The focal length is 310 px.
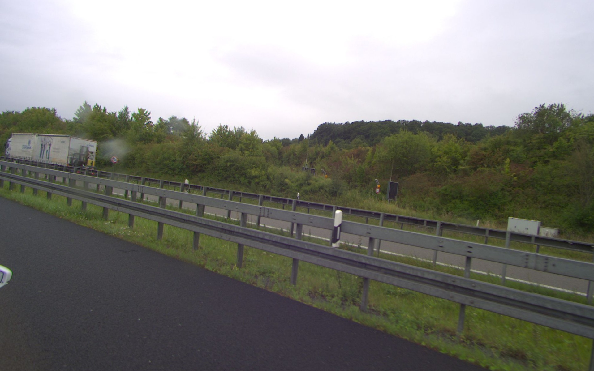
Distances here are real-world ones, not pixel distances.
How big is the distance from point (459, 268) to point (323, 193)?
1701 centimetres

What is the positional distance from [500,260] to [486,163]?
4487cm

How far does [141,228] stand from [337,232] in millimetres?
6747

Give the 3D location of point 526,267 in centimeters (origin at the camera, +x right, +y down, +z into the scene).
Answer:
(267, 83, 358)

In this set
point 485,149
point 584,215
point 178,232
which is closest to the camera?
point 178,232

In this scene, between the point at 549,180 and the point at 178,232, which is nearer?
the point at 178,232

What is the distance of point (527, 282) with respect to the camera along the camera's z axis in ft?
22.0

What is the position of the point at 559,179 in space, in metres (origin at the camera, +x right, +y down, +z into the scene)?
(27.72, -1.48, 32.43)

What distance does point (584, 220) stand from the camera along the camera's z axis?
27.7 meters

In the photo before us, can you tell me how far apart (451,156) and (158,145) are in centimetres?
4136

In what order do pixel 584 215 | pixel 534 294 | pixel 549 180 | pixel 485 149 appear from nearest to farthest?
pixel 534 294 → pixel 584 215 → pixel 549 180 → pixel 485 149

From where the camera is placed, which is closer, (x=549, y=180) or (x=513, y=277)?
(x=513, y=277)

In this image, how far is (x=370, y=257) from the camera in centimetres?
764

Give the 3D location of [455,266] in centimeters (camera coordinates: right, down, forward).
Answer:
(361, 161, 701)

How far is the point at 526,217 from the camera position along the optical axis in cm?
3208

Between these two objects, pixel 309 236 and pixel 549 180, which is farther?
pixel 549 180

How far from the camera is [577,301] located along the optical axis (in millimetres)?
5616

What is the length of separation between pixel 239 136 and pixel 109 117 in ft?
82.5

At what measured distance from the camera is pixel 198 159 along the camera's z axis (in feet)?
105

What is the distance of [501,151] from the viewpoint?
4071 centimetres

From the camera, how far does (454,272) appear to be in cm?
670

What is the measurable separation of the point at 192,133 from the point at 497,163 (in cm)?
3920

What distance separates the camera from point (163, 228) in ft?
24.8
